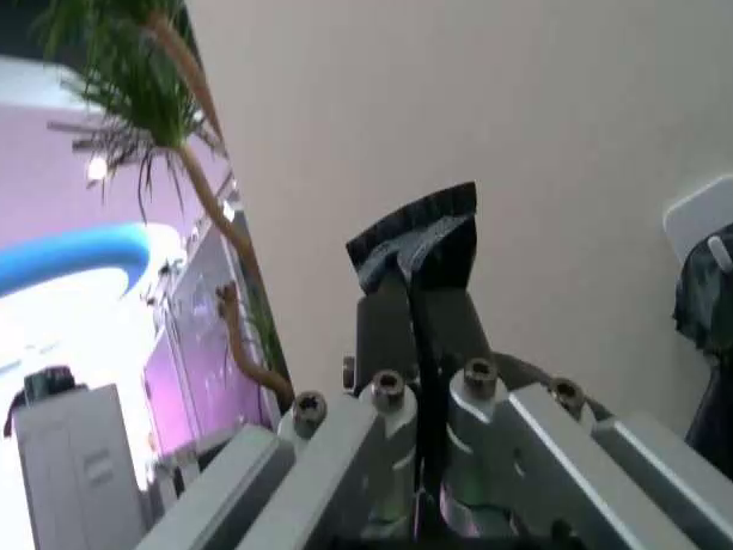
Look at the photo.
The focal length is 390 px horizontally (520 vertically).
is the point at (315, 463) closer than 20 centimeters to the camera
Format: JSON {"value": true}
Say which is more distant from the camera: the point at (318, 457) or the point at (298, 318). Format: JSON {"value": "point at (298, 318)"}
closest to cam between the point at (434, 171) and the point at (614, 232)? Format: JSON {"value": "point at (614, 232)"}
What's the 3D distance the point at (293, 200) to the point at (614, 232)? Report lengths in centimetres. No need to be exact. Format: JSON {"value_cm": 46}
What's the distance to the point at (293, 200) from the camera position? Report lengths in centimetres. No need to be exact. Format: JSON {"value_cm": 64}
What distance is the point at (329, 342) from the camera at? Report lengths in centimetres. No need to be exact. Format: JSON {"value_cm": 61}
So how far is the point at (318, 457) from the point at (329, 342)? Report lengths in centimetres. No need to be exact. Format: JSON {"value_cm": 55}
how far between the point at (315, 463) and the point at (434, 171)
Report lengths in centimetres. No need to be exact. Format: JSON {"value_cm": 41}
